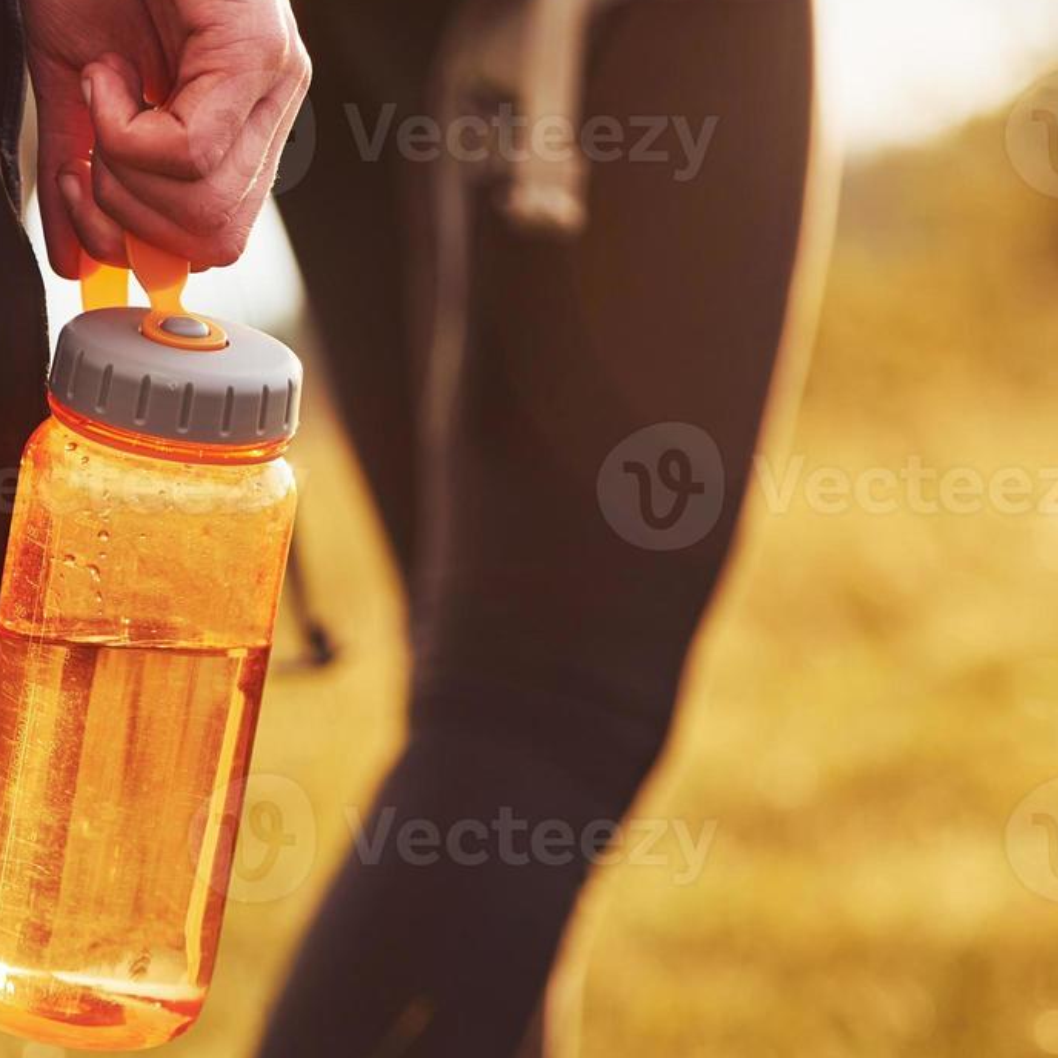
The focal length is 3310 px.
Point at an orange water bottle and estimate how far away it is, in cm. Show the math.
Location: (123, 683)
Edges: (62, 1041), (191, 317)
Apparent size = √((191 - 62)² + (1041 - 317)²) = 735 px
True size ≈ 21.4 cm
Distance = focal length × true size / apparent size = 3310 × 21.4 / 735 = 96.4 cm
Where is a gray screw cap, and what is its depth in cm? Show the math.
Location: (177, 379)
Edges: (53, 357), (302, 399)
Apparent size = √((302 - 53)² + (399 - 357)²) = 253 px
True size ≈ 6.9 cm
Distance = focal length × true size / apparent size = 3310 × 6.9 / 253 = 90.3 cm
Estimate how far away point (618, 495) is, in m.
1.185
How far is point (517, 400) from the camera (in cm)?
119.9
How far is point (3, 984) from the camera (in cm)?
94.2
